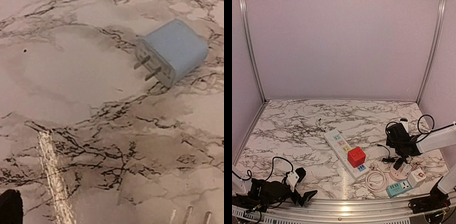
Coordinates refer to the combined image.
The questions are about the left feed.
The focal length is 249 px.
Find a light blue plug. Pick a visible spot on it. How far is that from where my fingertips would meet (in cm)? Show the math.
Where the fingertips would meet: at (127, 206), depth ≈ 9.4 cm
Light blue plug: at (173, 50), depth ≈ 18.2 cm
Ahead = object depth - fingertip depth = 18.2 - 9.4 = 8.8 cm
Right of the fingertips ≈ 3.5 cm
Down from the fingertips ≈ -7.4 cm
Total distance = √(ahead² + right² + down²) = √(8.8² + 3.5² + (-7.4)²) = 12.0 cm
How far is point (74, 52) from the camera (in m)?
0.202
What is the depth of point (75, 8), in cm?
23.0
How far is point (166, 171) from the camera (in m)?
0.160
